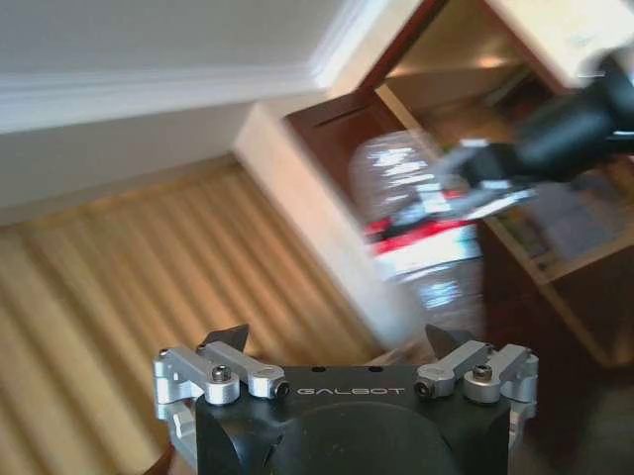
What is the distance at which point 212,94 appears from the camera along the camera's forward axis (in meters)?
1.691

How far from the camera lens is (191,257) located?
208.2 cm

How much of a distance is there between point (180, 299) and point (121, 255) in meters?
0.354

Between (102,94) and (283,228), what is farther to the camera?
(283,228)

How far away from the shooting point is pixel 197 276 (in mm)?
2043

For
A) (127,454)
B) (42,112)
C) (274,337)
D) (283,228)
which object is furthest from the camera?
(283,228)

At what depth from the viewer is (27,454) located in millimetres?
1329

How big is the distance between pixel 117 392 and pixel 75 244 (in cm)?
72.0

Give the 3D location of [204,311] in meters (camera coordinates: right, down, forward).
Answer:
(-0.581, 0.350, 1.969)

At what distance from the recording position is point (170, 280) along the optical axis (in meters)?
1.957

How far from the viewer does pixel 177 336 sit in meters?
1.848

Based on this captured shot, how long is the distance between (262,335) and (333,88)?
1.372m

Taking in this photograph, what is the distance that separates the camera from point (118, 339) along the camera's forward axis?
66.39 inches

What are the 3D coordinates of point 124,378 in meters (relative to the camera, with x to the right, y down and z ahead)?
(-0.816, 0.572, 1.620)

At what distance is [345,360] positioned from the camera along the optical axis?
2.178m

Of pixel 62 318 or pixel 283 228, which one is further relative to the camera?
pixel 283 228

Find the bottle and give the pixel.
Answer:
(422, 223)

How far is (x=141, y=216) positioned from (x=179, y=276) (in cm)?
39.3
